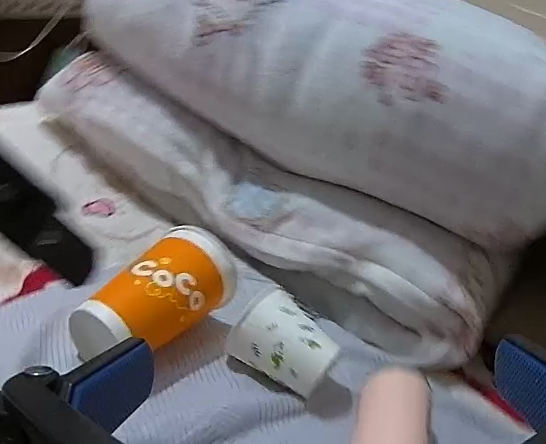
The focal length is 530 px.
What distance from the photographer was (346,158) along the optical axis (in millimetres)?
510

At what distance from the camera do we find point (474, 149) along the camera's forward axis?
44.3 centimetres

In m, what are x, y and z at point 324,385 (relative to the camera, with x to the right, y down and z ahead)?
(0.043, 0.142, 0.447)

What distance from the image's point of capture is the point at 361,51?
478mm

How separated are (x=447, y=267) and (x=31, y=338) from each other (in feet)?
1.247

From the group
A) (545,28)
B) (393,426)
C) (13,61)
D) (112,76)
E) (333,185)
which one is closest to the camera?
(393,426)

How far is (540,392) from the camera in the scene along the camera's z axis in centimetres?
10.2

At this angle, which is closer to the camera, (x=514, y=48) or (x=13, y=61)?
(x=514, y=48)

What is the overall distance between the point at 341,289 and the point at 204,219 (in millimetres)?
177

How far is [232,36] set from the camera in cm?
53.1

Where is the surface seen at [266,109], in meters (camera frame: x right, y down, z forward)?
(-0.007, -0.114, 0.534)

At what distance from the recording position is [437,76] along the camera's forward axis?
44.8 cm

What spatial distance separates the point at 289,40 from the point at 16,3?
887 mm

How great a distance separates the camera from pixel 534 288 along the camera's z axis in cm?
57.8

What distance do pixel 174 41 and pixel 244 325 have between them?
1.061 ft

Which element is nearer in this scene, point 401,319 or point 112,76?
point 401,319

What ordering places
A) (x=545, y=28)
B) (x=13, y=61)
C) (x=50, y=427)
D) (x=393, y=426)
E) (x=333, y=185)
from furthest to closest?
(x=13, y=61) > (x=545, y=28) > (x=333, y=185) > (x=393, y=426) > (x=50, y=427)

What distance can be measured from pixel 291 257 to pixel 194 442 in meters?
0.239

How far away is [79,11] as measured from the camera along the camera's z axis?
121.0 cm

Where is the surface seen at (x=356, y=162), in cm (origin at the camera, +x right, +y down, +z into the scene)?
(8.0, -5.7, 50.7)

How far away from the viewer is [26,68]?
1210 mm

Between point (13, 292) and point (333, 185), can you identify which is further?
point (333, 185)

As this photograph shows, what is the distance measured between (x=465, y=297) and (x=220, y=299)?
0.232 metres
